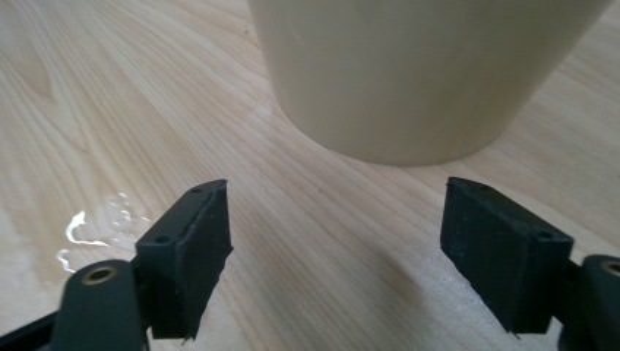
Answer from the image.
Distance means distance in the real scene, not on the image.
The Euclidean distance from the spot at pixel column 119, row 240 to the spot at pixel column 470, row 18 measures 0.145 metres.
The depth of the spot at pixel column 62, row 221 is 0.134 metres.
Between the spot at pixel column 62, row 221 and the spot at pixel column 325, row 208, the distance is 0.112 metres.
